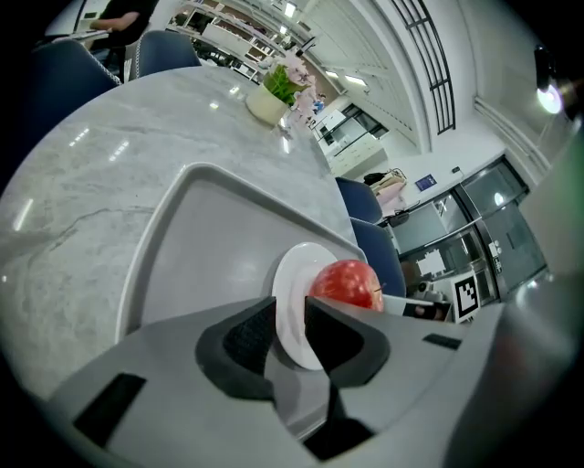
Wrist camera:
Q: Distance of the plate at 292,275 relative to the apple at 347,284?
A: ~0.062 metres
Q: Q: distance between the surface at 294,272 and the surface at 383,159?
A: Looks like 4.262 metres.
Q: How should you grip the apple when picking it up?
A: Gently but securely, to avoid bruising it
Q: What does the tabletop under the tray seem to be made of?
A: Grey marble or marble-look stone
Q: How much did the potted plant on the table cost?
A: I can't tell what the plant cost from a photo.
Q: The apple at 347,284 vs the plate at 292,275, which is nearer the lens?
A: the apple
